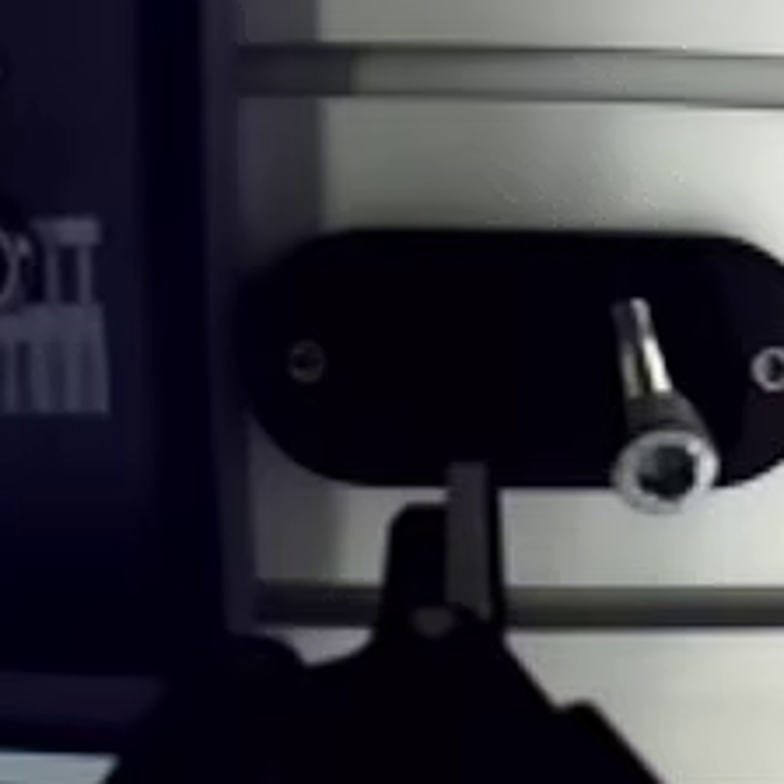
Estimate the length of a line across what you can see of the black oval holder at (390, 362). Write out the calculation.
True size ≈ 4.5 cm
Edges: (533, 229), (533, 488)
Size in the image = 488 − 229 = 259 px
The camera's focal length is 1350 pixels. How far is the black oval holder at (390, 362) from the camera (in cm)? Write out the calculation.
Distance = focal length × true size ÷ size in the image = 1350 × 4.5 ÷ 259 = 23.5 cm
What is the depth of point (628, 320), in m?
0.224
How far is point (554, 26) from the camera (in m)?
0.230
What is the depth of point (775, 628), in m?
0.258
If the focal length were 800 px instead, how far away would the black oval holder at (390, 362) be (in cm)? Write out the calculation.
Distance = focal length × true size ÷ size in the image = 800 × 4.5 ÷ 259 = 13.9 cm
